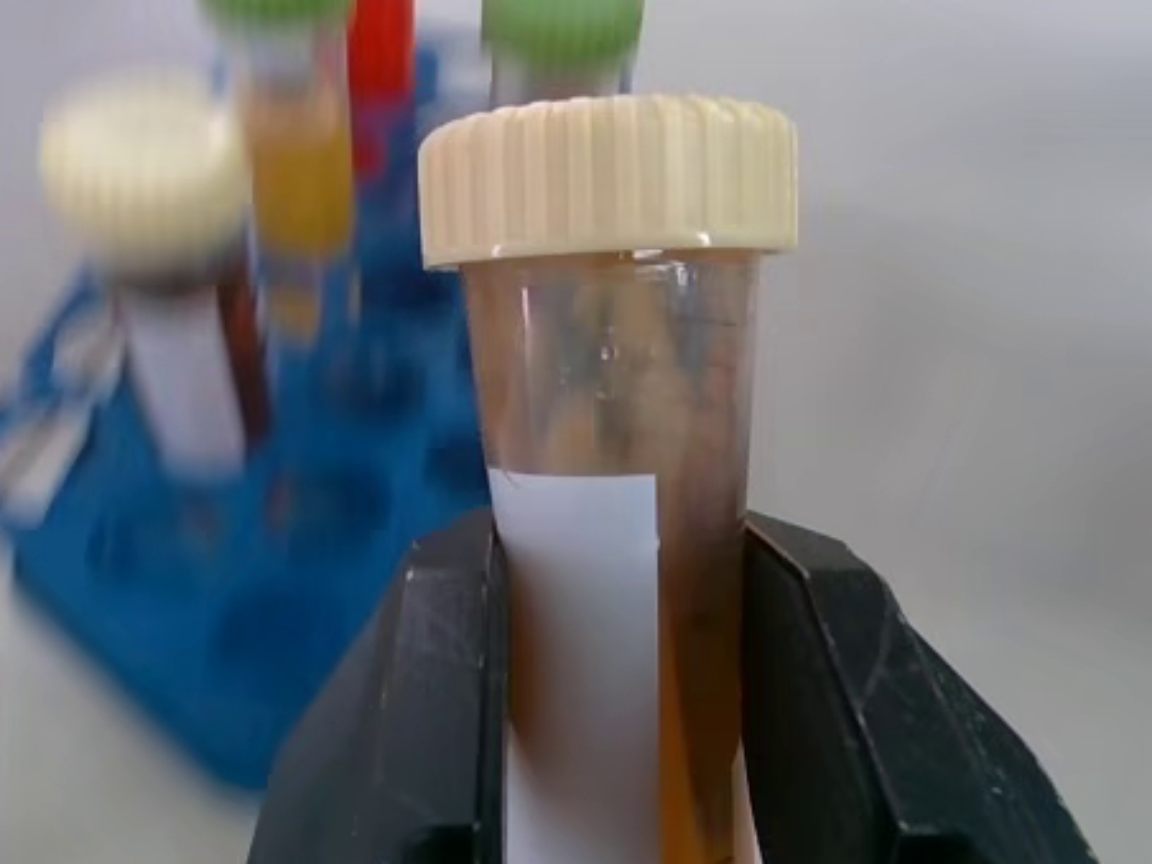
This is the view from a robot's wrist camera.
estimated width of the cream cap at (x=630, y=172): 0.5 inches
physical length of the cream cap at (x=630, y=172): 1.3 inches
